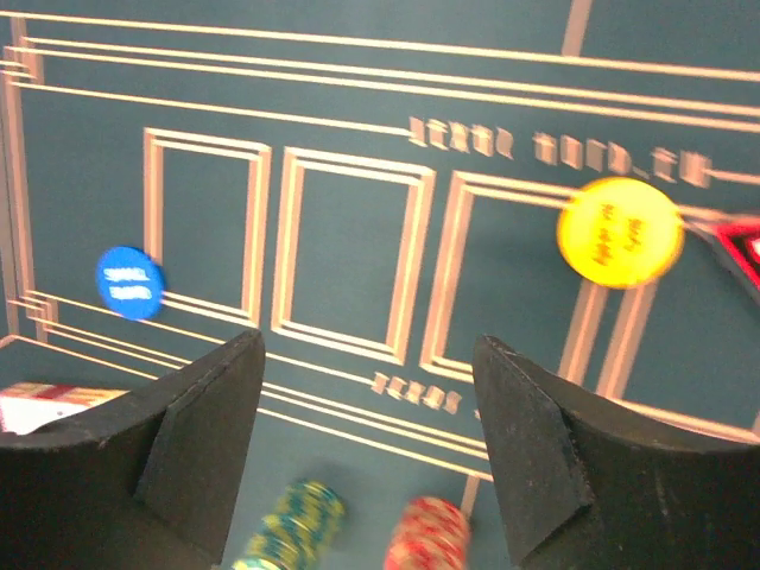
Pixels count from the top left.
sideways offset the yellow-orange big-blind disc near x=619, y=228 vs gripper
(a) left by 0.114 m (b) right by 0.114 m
b
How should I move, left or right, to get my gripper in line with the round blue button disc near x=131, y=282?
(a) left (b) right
a
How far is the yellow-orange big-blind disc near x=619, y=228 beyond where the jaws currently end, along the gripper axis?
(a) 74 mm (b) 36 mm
a
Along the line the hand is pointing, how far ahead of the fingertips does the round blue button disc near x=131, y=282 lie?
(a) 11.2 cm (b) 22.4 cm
a
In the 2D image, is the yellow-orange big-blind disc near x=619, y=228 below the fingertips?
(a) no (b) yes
a
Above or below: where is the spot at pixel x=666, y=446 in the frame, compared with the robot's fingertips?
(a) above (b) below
b
